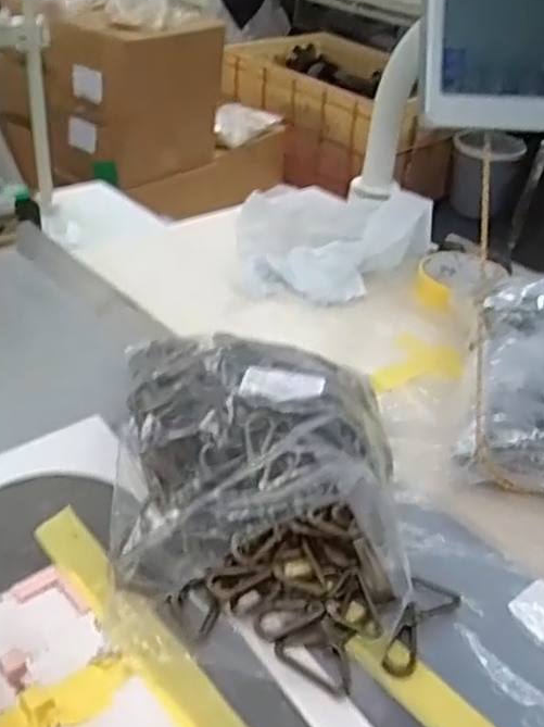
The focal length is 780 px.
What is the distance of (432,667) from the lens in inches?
15.69

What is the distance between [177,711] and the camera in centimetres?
36.9

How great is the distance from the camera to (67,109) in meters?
1.91

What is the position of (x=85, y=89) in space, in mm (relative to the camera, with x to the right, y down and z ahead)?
(-452, -663, 1853)

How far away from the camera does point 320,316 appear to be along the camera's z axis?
71.4 cm

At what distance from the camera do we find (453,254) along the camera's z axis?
2.582ft

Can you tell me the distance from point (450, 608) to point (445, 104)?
0.33m

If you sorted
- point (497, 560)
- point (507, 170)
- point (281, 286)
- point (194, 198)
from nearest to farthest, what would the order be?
point (497, 560) < point (281, 286) < point (194, 198) < point (507, 170)

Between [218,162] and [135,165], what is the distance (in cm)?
28.7

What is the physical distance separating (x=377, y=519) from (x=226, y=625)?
0.312 ft

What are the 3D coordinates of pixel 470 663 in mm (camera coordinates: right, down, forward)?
(100, 150, 402)

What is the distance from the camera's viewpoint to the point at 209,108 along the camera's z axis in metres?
2.09

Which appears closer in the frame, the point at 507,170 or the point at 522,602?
the point at 522,602

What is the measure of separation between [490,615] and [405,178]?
2485 millimetres

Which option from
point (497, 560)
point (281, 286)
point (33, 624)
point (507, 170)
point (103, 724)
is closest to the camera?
point (103, 724)

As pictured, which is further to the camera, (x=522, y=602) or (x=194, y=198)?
(x=194, y=198)

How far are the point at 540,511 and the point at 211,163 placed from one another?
6.092 ft

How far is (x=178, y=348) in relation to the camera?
550mm

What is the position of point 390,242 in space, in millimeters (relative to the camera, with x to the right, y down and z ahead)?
(114, -116, 740)

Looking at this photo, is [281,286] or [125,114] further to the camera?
[125,114]

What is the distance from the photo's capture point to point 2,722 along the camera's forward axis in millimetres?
358

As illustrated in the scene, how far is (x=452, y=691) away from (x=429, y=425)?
219 mm

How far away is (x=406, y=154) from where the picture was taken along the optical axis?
8.840ft
